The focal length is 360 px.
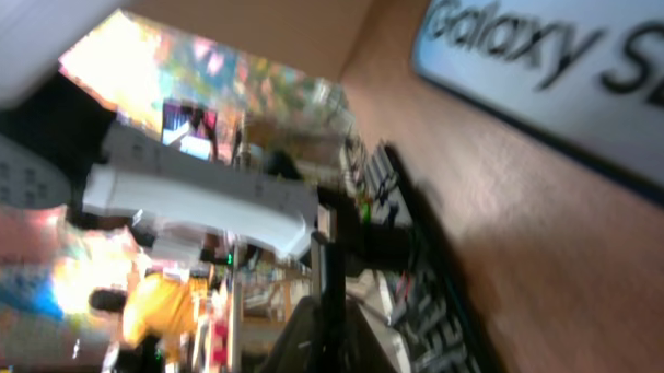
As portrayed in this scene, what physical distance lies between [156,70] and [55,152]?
2077 mm

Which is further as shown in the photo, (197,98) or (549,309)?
(197,98)

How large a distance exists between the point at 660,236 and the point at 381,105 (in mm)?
447

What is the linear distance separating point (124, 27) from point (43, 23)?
2065 mm

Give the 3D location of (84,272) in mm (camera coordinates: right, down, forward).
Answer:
(-2180, 763, 3129)

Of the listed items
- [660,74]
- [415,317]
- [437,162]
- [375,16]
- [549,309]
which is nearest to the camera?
[660,74]

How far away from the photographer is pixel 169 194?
285 millimetres

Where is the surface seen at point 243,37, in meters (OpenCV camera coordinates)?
(-0.178, -0.300, 0.713)

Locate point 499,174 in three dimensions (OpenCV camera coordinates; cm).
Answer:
(17.0, -1.2, 35.7)

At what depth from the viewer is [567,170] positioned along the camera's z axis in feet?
0.958

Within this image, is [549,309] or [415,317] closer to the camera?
[549,309]

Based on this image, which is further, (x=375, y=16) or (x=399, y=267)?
(x=375, y=16)

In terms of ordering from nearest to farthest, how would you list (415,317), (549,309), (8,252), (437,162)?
(549,309)
(415,317)
(437,162)
(8,252)

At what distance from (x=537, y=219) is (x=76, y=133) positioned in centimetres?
36.7

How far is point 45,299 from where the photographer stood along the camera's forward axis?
3026mm

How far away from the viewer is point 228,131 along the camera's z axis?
218.2cm

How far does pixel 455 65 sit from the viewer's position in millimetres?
449

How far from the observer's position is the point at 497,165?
0.361 metres

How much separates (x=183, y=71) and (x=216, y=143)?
0.457 m

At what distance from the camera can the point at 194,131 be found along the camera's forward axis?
6.823 ft

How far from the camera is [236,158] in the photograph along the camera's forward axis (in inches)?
78.37

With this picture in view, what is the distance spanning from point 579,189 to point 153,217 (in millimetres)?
354

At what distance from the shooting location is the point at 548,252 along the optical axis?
294 millimetres
